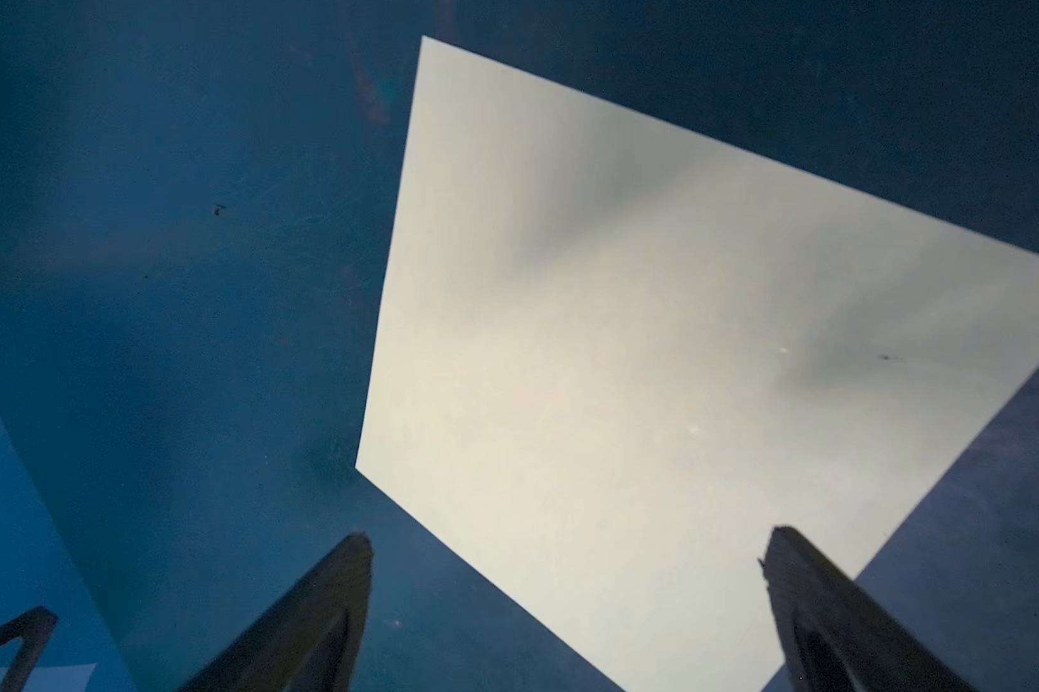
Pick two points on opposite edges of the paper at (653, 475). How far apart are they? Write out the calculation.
True size ≈ 19.0 cm
Edge pixels: (588, 660), (767, 159)
Size in pixels = √((767 − 588)² + (660 − 159)²) = 532 px
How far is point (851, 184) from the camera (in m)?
0.106
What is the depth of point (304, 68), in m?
0.171
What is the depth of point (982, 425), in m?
0.105
